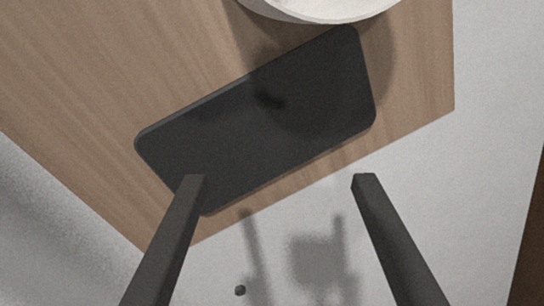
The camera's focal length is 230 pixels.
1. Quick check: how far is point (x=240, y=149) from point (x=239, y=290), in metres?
0.151 meters
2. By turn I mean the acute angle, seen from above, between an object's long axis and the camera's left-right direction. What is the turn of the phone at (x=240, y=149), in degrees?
25°
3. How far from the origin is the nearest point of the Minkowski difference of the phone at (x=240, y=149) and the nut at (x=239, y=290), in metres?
0.101 meters
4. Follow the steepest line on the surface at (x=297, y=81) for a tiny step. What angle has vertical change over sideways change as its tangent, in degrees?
0°
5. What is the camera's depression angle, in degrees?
61°
